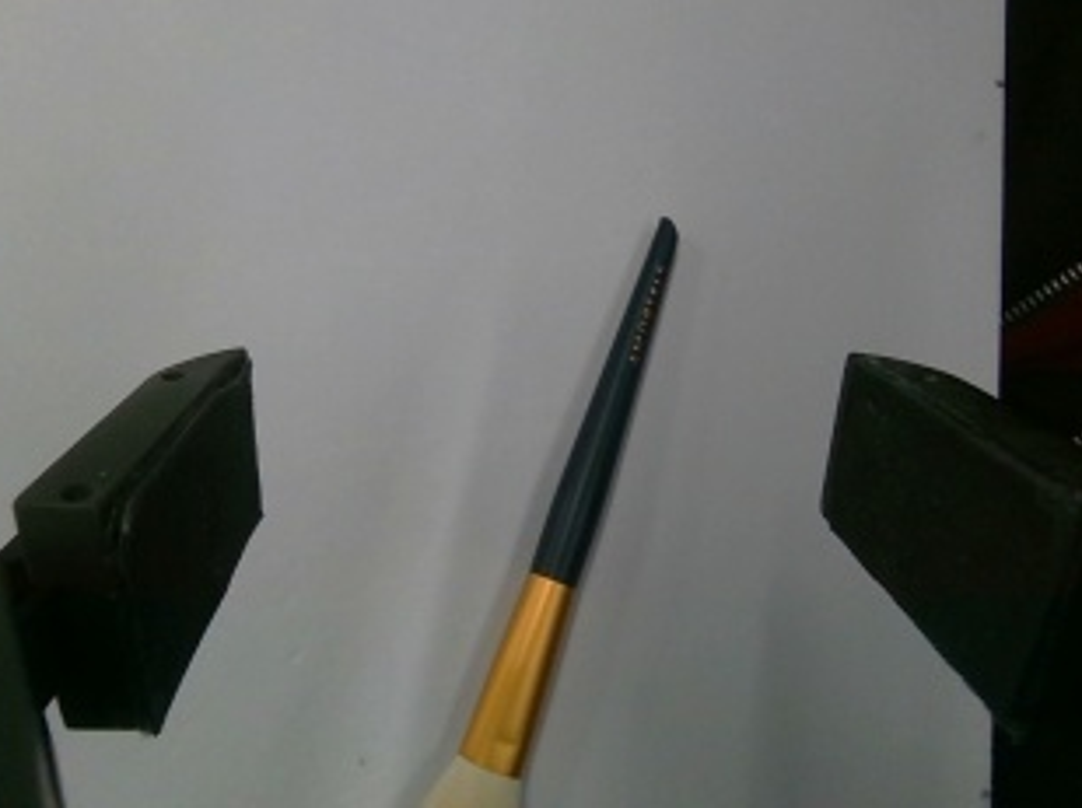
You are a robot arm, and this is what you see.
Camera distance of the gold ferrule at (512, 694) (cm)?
Approx. 18.4 cm.
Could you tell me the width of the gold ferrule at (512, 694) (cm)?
Approx. 1.4 cm.
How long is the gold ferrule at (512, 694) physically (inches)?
Approx. 1.8 in.
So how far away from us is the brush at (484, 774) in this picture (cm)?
Approx. 18.4 cm.
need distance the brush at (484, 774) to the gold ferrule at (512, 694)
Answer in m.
Approx. 0.021 m.
